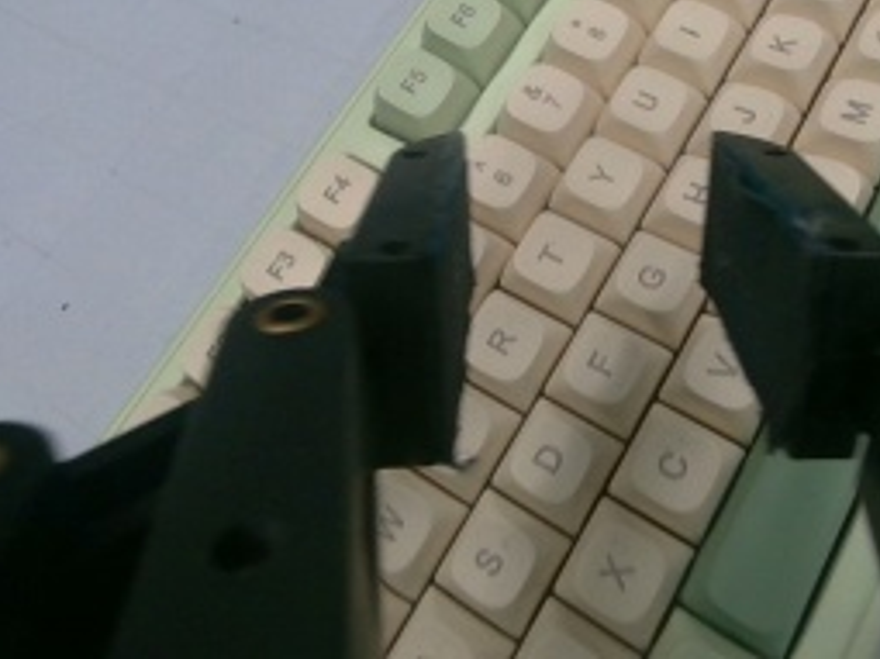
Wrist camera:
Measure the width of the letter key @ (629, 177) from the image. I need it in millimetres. Somewhere near 16 millimetres.
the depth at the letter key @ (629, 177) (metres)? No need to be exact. It's about 0.15 metres away.
